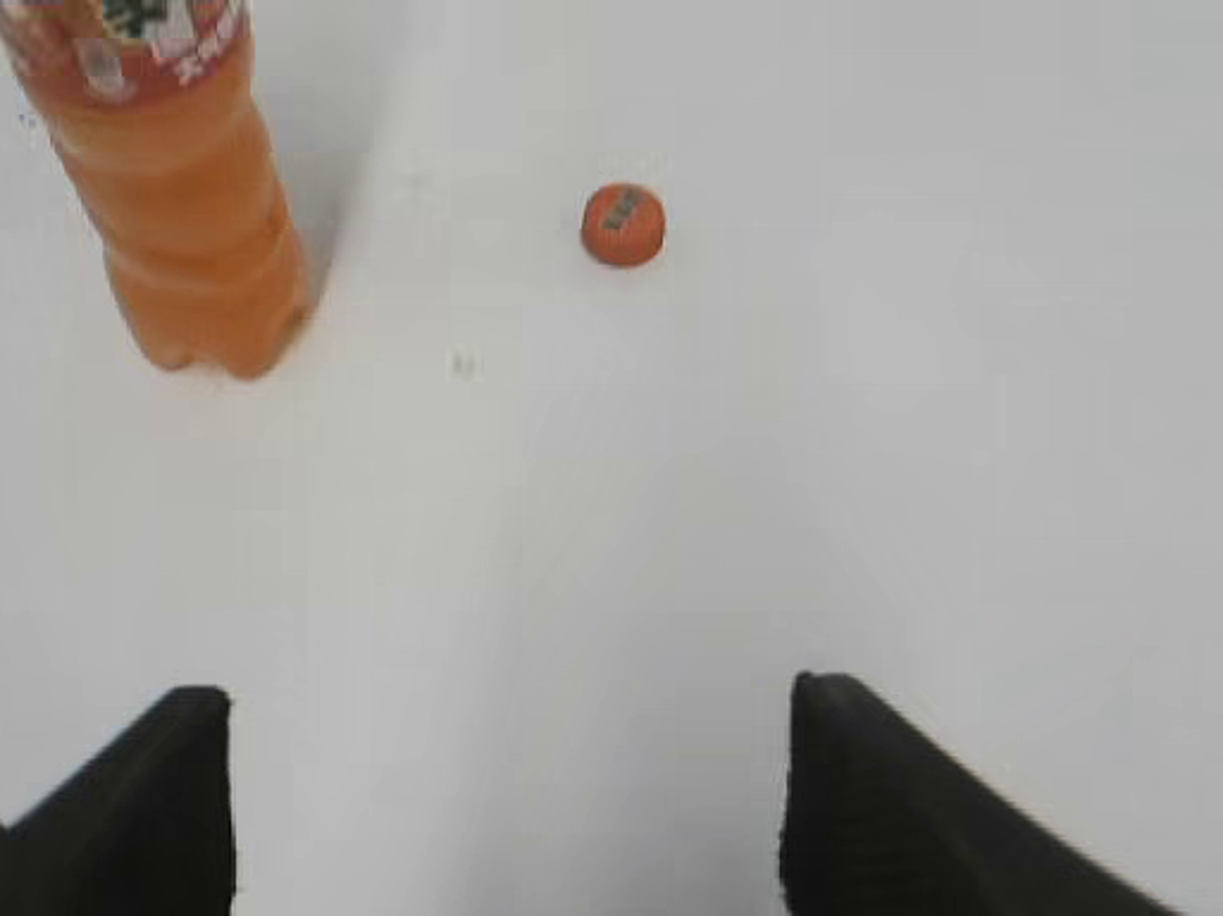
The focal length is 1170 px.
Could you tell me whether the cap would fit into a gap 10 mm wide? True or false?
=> False.
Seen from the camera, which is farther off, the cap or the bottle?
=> The cap.
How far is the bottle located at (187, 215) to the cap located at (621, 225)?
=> ~152 mm.
